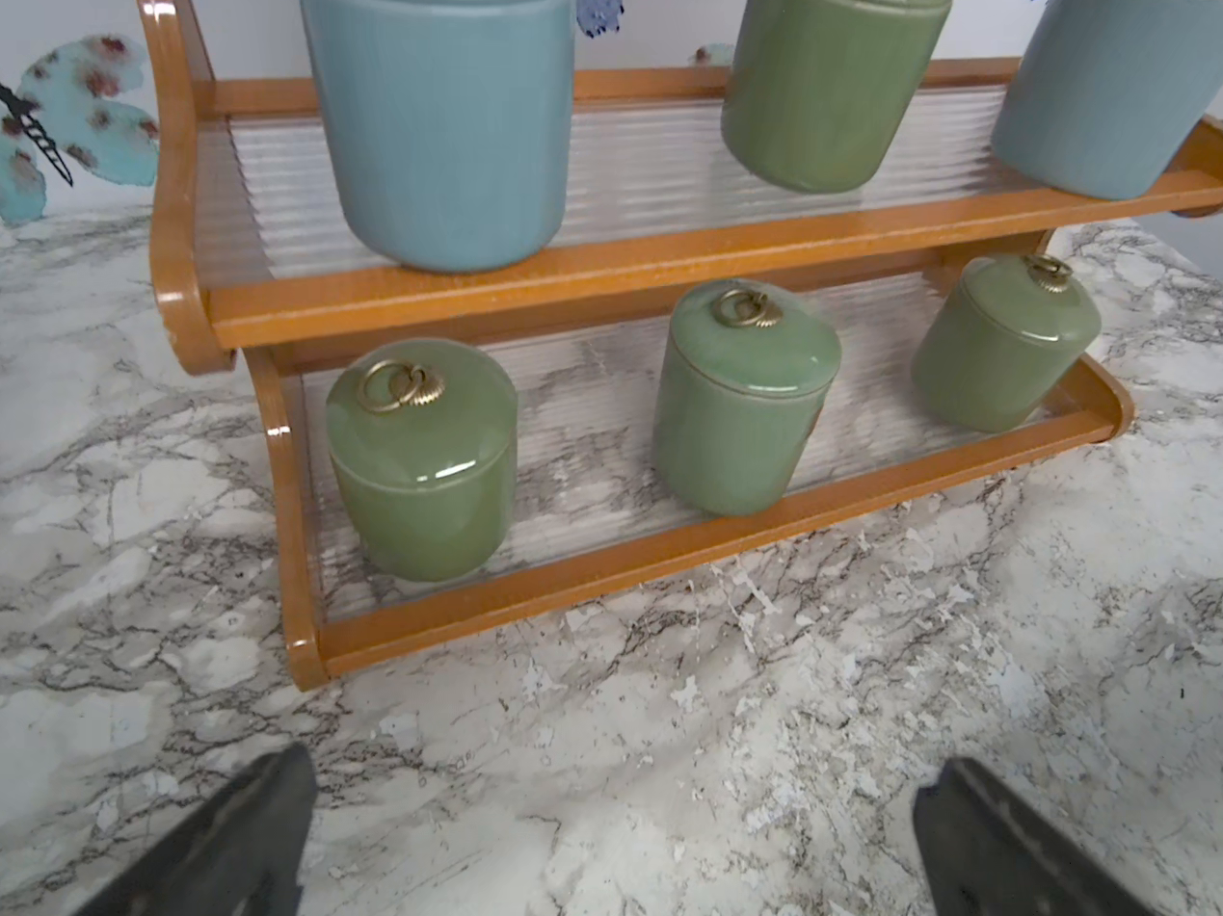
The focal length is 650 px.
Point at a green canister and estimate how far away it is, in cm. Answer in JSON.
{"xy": [752, 355], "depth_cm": 28.1}
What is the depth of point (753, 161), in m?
0.276
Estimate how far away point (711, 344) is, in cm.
28.5
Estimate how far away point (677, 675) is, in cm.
30.1
